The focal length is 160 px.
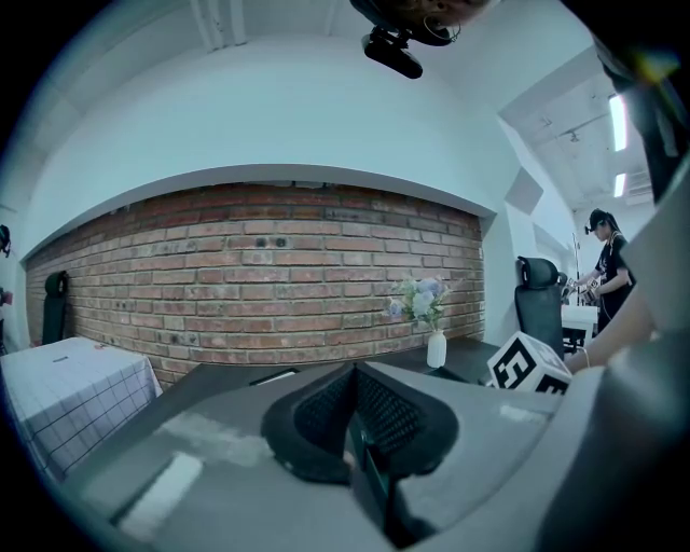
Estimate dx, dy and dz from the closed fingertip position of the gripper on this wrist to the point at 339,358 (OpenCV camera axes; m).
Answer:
(-0.044, 0.242, 0.459)

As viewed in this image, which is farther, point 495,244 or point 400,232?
point 495,244

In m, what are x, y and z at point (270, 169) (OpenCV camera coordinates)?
(-0.251, -0.350, 0.433)

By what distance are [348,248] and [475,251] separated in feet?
2.422

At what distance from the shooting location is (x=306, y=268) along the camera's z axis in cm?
55.6

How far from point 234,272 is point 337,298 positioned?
0.377 meters

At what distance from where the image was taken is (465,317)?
73.2 centimetres

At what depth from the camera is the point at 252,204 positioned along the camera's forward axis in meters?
0.515

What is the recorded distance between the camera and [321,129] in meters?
0.445

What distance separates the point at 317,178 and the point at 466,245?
2.614 feet

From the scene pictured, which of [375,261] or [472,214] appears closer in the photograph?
[375,261]

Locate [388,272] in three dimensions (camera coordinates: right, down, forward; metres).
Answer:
(0.158, -0.027, 0.631)

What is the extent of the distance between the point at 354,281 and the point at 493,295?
80.4 centimetres

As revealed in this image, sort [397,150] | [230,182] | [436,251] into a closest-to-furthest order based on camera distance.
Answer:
[230,182], [397,150], [436,251]

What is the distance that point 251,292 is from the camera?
50.7 centimetres

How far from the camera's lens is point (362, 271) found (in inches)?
23.84

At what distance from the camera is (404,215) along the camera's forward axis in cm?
66.2

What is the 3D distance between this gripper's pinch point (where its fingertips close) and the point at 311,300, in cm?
46.7

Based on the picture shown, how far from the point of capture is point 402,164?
0.514 metres

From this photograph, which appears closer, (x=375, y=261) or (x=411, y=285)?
(x=411, y=285)

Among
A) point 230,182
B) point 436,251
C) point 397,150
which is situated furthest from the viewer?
point 436,251

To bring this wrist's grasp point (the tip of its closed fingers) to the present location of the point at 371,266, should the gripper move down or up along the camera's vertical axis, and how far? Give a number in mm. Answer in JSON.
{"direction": "up", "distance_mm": 100}

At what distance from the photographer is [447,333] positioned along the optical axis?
69.7 centimetres

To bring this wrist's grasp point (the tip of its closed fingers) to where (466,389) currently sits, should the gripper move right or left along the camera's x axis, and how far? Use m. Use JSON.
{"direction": "right", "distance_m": 0.047}

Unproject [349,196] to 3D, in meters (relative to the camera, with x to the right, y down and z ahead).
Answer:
(0.004, -0.328, 0.604)

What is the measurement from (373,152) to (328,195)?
0.230m

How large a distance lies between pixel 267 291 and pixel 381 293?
0.413 meters
